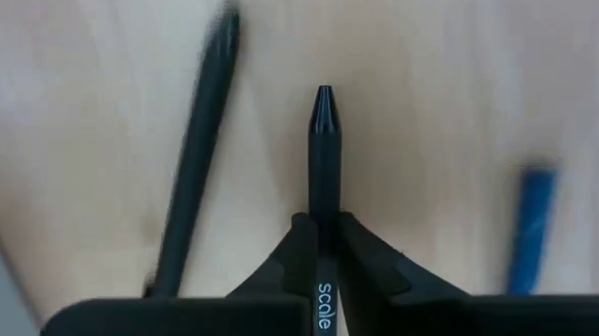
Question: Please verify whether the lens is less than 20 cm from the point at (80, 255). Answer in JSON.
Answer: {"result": true}

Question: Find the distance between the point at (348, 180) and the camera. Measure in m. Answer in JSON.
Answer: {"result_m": 0.101}

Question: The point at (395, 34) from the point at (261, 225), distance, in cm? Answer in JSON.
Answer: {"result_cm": 7.0}

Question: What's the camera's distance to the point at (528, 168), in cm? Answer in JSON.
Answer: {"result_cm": 9.3}

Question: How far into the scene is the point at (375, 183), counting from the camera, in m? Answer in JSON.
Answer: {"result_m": 0.100}

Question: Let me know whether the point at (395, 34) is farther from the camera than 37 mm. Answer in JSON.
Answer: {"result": true}

